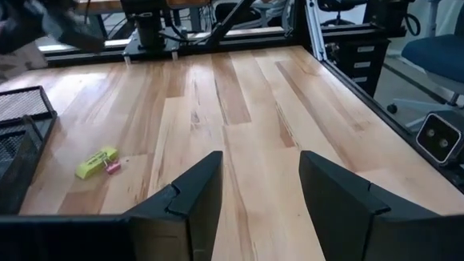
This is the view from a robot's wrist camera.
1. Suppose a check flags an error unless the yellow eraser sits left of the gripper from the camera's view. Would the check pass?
yes
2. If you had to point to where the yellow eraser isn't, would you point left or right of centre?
right
